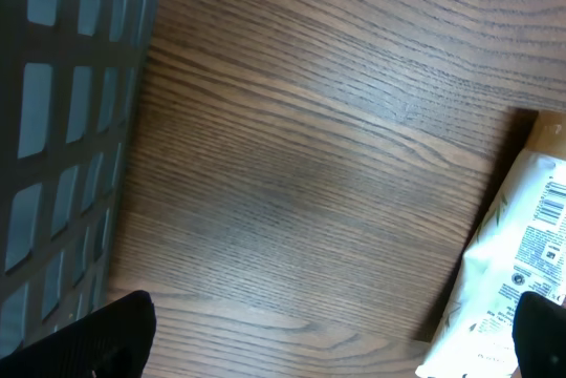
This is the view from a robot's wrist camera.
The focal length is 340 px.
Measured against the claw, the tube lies right.
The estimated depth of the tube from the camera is 24.0 cm.
